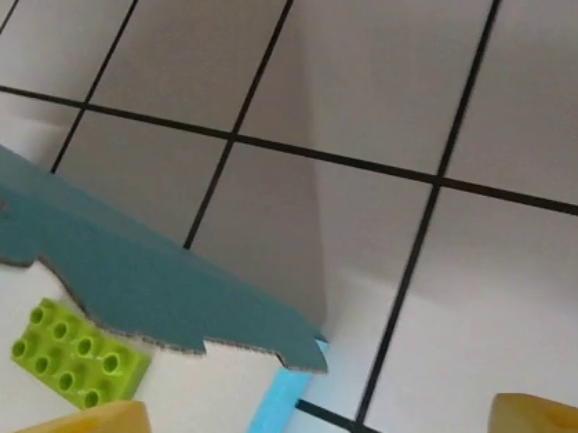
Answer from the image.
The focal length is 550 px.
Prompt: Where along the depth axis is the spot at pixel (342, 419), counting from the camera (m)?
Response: 0.199

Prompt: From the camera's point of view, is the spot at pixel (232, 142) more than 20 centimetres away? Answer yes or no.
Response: yes

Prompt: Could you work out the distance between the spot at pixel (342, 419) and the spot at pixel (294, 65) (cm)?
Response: 16.1

